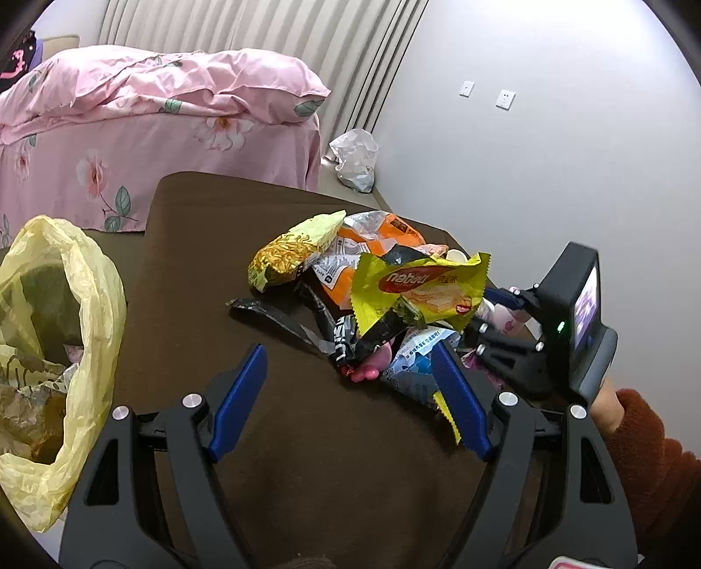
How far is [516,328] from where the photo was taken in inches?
11.65

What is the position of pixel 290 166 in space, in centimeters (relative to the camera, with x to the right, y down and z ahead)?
(-10.7, -21.3, 47.1)

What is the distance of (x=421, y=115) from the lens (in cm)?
138.8

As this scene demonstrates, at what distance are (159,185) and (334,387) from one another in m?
0.33

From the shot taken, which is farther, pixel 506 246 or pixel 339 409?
pixel 506 246

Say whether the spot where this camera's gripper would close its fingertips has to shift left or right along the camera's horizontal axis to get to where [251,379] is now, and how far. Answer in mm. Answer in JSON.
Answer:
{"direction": "left", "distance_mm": 35}

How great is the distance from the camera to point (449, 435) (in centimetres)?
17.8

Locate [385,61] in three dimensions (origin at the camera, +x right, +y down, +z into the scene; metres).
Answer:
(0.308, -1.776, 1.636)

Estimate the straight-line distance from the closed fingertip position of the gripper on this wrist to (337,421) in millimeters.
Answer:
65

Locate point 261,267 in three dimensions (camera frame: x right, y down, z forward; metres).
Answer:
(-0.063, -0.009, 0.190)

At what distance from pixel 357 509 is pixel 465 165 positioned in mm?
1267

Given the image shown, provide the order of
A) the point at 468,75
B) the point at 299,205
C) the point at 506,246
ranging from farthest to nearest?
the point at 468,75
the point at 506,246
the point at 299,205

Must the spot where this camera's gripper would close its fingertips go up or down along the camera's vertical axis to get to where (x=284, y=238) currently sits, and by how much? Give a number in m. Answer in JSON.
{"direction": "up", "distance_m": 0.070}

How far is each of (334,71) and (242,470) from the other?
2344 mm

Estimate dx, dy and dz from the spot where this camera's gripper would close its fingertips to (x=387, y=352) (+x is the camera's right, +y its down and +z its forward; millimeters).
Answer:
(28, 16, 49)

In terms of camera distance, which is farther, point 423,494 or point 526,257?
point 526,257

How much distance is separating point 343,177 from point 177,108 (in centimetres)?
155.9

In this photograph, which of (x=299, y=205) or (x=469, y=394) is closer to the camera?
(x=469, y=394)

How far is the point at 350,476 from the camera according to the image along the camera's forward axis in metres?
0.13

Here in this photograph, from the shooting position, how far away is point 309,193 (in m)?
0.41

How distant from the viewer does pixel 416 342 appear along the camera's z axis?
0.19 meters

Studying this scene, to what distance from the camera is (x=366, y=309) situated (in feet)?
0.64

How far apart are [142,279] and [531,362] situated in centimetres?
33.2

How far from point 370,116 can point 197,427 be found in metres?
2.40

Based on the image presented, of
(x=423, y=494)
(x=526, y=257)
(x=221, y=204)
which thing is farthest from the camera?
(x=526, y=257)

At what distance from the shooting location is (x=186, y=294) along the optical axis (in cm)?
18.2

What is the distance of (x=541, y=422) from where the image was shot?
61mm
